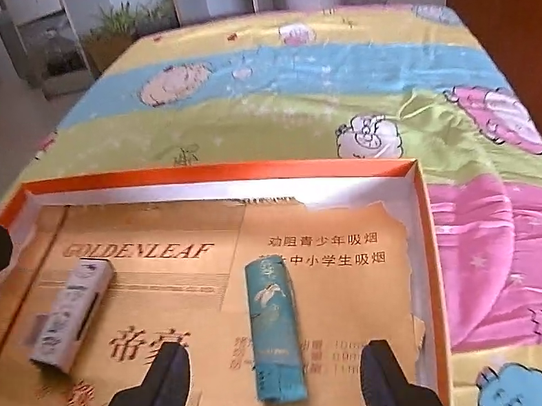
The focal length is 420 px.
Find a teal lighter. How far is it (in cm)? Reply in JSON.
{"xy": [276, 349], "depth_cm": 19.3}
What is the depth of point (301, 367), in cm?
18.8
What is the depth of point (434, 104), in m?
0.334
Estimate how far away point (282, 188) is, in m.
0.270
